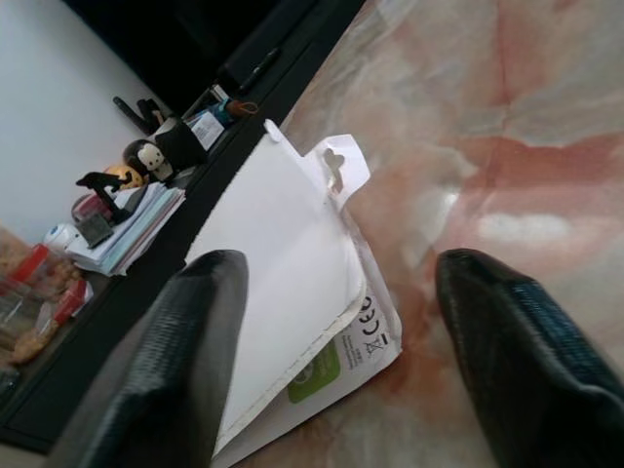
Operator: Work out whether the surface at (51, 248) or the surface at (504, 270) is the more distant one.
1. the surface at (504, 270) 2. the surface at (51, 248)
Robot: 2. the surface at (51, 248)
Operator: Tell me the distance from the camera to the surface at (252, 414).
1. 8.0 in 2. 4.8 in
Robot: 2. 4.8 in
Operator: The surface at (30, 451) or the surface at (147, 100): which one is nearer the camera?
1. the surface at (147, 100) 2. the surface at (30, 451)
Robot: 2. the surface at (30, 451)
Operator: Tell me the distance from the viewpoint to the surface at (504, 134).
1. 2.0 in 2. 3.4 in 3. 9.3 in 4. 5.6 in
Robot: 4. 5.6 in
